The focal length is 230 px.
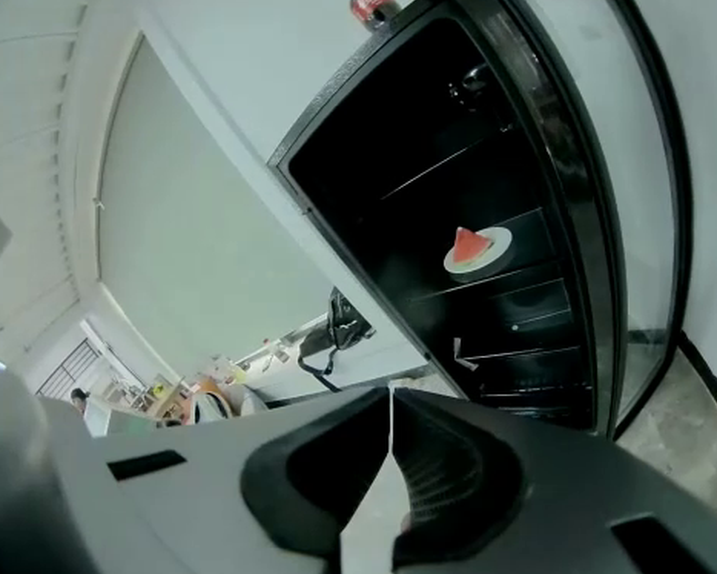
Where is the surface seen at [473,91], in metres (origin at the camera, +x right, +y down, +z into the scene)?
(0.132, -0.240, 0.206)

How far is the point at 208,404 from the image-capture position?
1482 mm

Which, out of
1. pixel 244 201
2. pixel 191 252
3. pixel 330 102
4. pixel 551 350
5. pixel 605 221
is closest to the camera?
pixel 605 221

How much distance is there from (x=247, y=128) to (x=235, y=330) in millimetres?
1398

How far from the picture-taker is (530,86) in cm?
12.3

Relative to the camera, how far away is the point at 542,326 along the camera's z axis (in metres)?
0.62

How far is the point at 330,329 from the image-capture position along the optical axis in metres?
1.14

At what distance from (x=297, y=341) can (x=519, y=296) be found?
4.237ft

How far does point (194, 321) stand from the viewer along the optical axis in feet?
5.95

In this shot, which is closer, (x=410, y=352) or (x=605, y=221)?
(x=605, y=221)

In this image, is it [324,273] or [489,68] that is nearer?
[489,68]

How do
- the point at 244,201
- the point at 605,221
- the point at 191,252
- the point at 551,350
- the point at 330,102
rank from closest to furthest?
the point at 605,221 → the point at 330,102 → the point at 551,350 → the point at 244,201 → the point at 191,252

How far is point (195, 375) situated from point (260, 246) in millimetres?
2423

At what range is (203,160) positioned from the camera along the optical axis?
0.91 m

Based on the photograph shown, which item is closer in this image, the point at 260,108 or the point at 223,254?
the point at 260,108

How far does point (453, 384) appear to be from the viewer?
567 mm

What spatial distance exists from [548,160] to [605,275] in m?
0.15

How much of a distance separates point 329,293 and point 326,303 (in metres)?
0.07

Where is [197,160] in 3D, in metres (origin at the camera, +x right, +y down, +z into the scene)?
(-0.782, -0.582, 0.925)

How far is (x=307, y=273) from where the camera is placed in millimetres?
1120

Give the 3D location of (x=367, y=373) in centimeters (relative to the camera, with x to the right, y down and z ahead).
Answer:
(4.5, 49.5, 128.6)

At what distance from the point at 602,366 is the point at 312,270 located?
1067 millimetres

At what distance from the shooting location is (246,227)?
1.07 meters
